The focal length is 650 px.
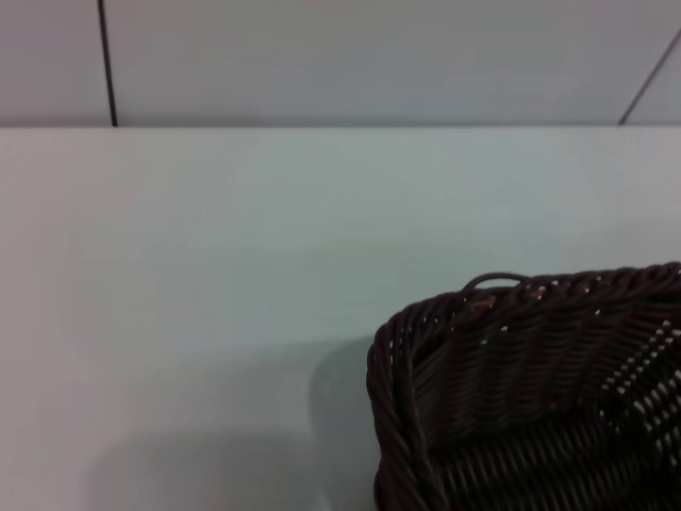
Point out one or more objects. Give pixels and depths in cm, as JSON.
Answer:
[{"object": "brown basket", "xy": [532, 393], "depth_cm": 39.8}]

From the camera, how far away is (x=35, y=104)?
0.49 m

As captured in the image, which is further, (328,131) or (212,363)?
(328,131)

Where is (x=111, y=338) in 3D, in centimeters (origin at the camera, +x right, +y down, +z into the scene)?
(-13.8, 5.0, 40.6)

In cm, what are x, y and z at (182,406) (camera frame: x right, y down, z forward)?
(-9.0, 8.8, 38.9)

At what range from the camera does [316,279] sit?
0.46 meters

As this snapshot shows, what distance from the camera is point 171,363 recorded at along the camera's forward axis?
40.3cm

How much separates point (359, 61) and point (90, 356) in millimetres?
292

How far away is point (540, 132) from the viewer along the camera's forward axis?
0.58 m

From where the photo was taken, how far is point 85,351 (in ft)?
1.31

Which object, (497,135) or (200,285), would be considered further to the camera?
(497,135)

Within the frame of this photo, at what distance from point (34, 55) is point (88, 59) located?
35 millimetres

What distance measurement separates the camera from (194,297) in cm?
43.2

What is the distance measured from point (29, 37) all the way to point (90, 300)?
184mm

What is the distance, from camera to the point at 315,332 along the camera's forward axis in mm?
433

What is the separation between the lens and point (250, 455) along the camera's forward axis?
380 mm

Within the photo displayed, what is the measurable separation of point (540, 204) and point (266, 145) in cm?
22.7

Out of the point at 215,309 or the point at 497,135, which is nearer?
the point at 215,309
